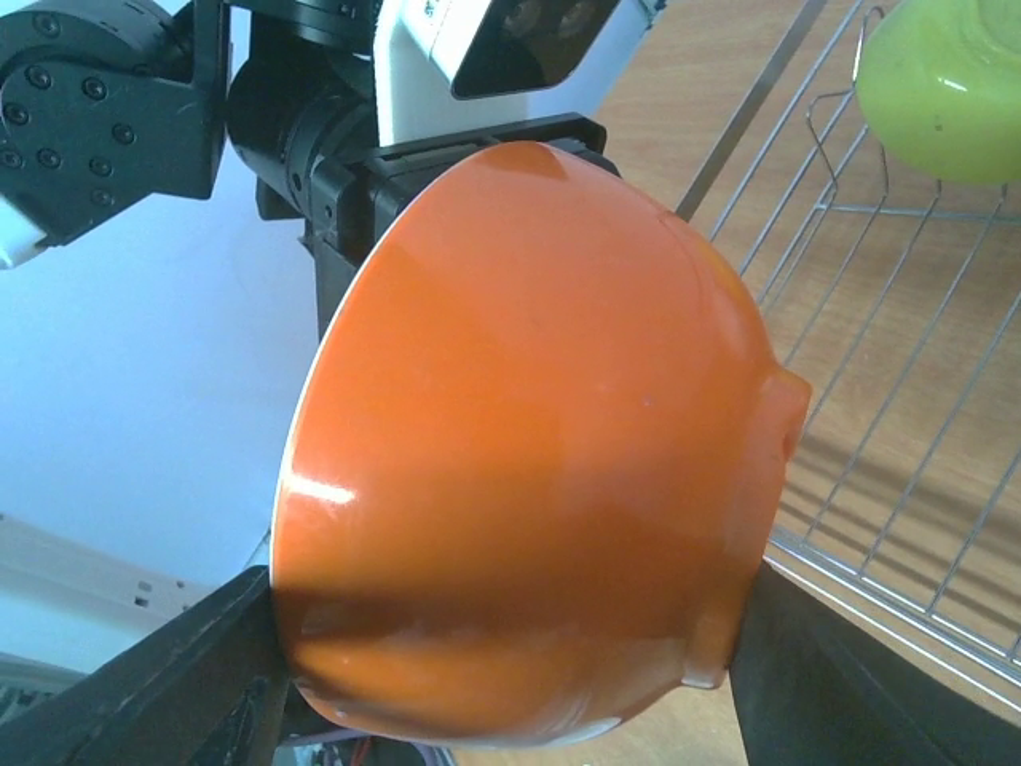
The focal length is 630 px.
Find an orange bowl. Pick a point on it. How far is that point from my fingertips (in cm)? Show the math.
Where the fingertips would meet: pixel (510, 600), depth: about 9.5 cm
Orange bowl: pixel (551, 415), depth: about 7.9 cm
Ahead = object depth - fingertip depth = 7.9 - 9.5 = -1.6 cm
Right of the fingertips: about 0.5 cm
Down from the fingertips: about -2.9 cm
Total distance = sqrt(ahead^2 + right^2 + down^2) = sqrt((-1.6)^2 + 0.5^2 + (-2.9)^2) = 3.3 cm
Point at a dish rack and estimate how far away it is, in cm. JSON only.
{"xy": [881, 270], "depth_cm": 37.7}
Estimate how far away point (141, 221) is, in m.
0.588
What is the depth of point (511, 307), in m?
0.083
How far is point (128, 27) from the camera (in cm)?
19.2
